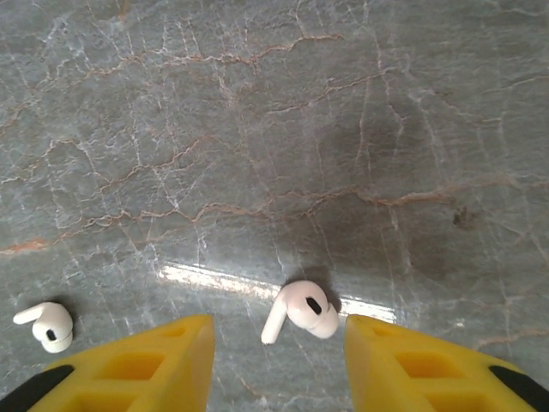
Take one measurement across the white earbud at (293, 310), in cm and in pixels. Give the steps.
Actual size: about 2.4 cm
Opposite edges: (270, 313), (333, 307)
Apparent size = sqrt((333 - 270)^2 + (313 - 307)^2) = 63 px
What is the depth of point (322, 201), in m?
0.118
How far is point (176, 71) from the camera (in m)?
0.123
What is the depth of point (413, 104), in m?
0.104
